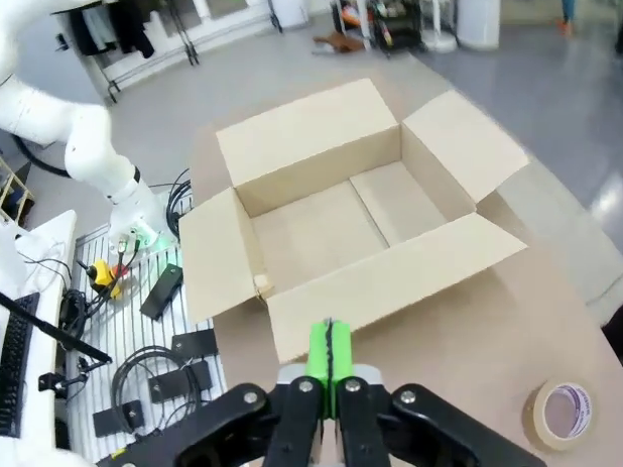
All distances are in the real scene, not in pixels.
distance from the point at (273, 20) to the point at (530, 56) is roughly 2.7 meters
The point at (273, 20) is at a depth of 3.6 meters.
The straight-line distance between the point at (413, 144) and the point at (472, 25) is 2.7 meters.
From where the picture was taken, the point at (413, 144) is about 0.6 meters away.
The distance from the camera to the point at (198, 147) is 0.9 meters.
